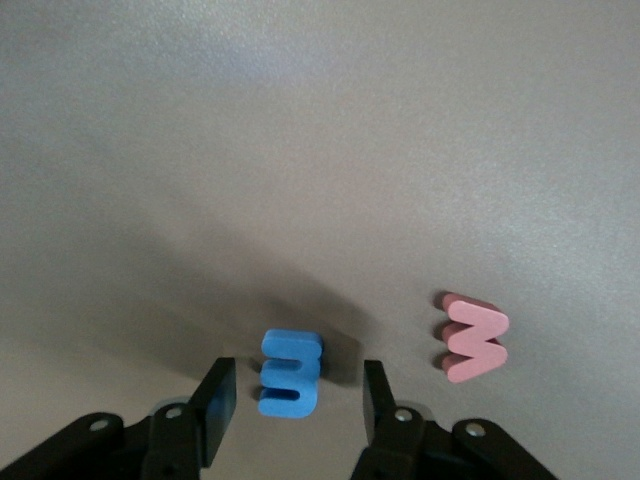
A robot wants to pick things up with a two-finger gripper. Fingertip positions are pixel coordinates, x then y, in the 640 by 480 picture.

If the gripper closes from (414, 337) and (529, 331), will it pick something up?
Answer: Yes

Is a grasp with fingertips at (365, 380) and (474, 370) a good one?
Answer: No

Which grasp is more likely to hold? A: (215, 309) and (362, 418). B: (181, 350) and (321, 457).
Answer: A

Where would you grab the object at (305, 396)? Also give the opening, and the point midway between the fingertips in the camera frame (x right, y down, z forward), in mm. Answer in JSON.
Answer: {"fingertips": [[234, 368], [345, 373]], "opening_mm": 46, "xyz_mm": [-14, 53, 162]}

